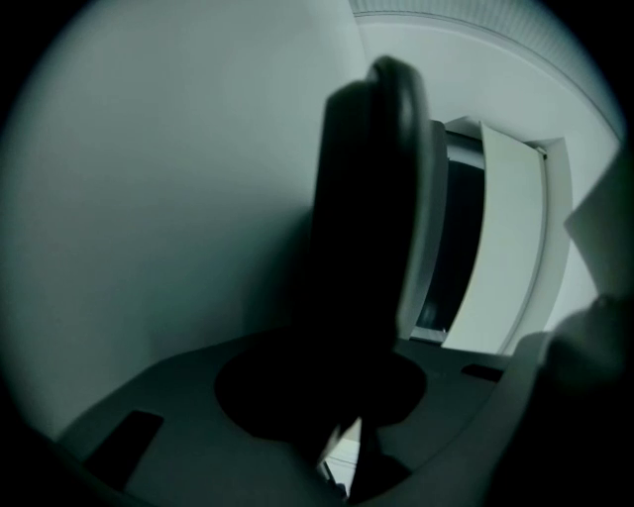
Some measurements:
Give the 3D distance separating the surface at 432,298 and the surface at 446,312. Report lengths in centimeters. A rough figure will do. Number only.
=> 17
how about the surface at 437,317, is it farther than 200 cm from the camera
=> Nope.
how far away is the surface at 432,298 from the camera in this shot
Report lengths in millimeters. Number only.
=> 894
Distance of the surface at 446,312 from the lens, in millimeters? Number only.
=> 852
